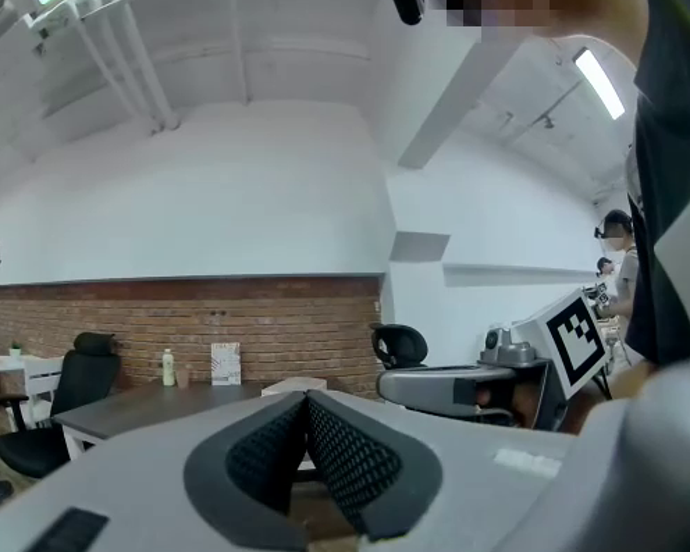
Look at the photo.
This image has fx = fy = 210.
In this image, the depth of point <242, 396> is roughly 87.8 centimetres.
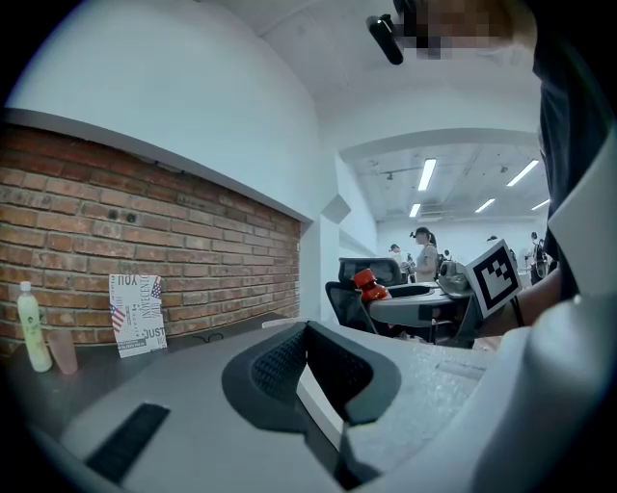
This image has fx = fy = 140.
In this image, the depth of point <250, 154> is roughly 64.2 centimetres.
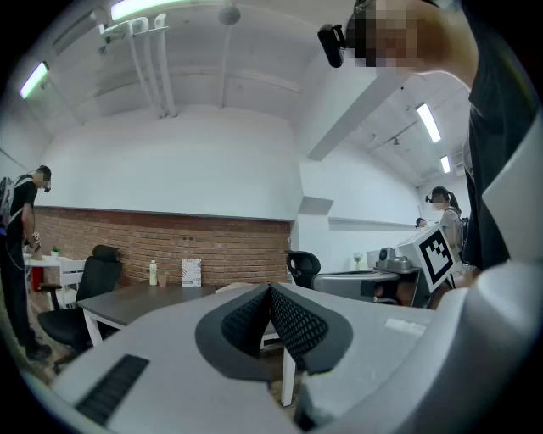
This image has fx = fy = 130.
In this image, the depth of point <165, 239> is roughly 109.5 centimetres.
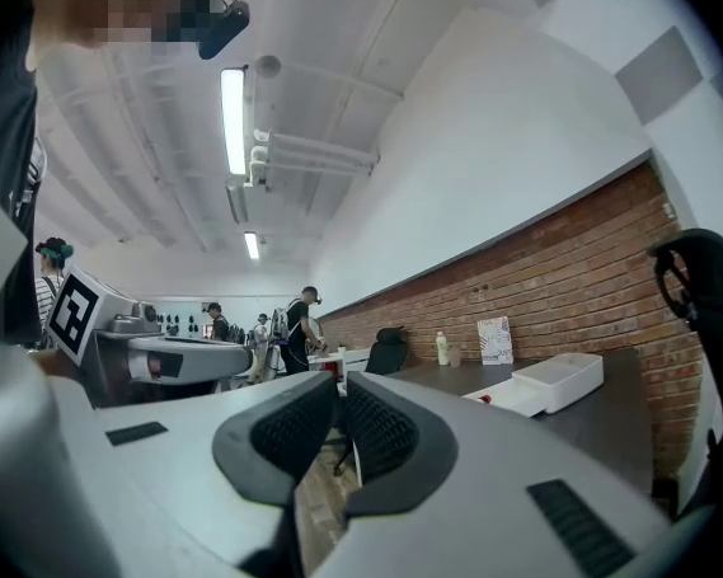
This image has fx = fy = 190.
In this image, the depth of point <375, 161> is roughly 200.5 centimetres.
